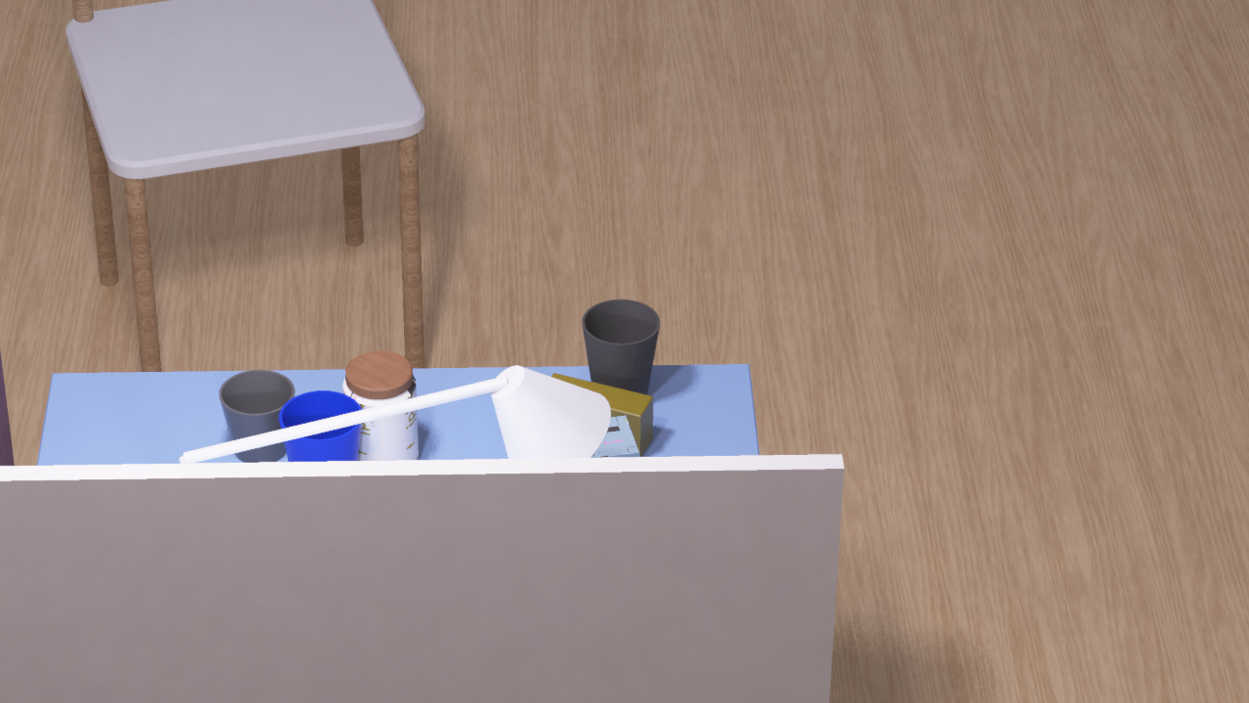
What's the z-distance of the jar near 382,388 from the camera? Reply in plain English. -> It's about 3.6 meters away.
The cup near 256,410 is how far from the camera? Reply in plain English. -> I'd estimate 3.7 meters.
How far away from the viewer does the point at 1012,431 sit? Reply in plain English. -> Close to 4.8 meters.
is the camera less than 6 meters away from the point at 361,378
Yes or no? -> Yes.
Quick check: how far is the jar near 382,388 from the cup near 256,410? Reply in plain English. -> Looks like 0.2 meters.
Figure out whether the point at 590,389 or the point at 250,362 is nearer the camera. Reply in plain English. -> I'd say the point at 590,389.
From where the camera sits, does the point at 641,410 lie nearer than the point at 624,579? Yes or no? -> No.
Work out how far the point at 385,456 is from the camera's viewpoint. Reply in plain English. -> Approximately 3.6 meters.
